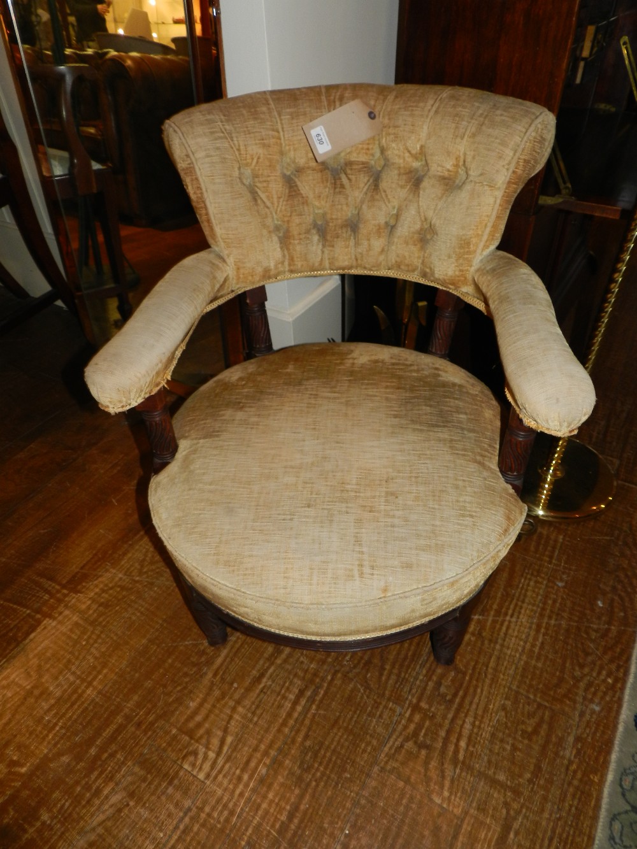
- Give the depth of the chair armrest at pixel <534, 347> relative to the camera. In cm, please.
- It's about 97.9 cm away.
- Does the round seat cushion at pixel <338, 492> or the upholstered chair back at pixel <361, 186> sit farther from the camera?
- The upholstered chair back is farther.
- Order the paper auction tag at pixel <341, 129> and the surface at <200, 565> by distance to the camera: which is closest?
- The surface at <200, 565> is closer to the camera.
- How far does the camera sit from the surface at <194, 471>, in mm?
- Somewhere near 1107 mm.
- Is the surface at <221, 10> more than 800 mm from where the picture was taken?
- Yes
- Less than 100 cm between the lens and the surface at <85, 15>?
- No
